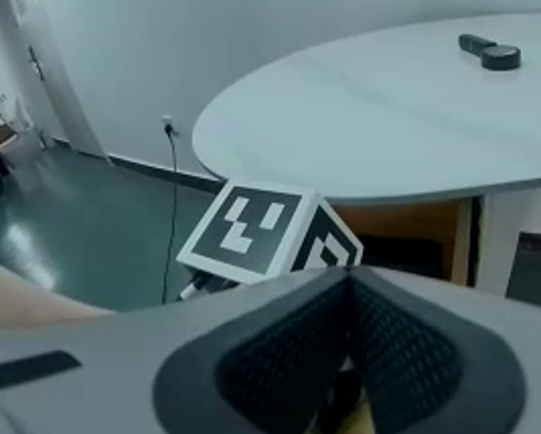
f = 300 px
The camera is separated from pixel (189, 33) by 104.4 centimetres.
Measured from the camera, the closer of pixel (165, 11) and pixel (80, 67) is pixel (165, 11).
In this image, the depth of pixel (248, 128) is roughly 34.3 centimetres.
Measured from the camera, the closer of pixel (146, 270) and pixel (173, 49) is pixel (173, 49).
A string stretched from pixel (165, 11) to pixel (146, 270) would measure 117.1 centimetres.
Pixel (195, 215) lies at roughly 171.1 centimetres from the camera.
